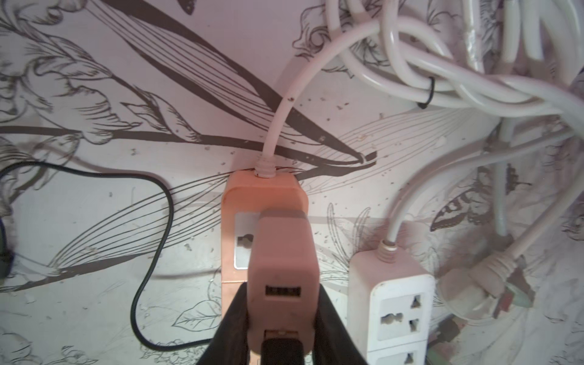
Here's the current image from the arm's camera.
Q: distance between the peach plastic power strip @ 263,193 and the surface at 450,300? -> About 0.172 meters.
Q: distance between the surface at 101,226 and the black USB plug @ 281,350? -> About 0.137 meters.
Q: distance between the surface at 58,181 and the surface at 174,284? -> About 0.095 meters.
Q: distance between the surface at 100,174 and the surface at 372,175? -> About 0.180 meters.
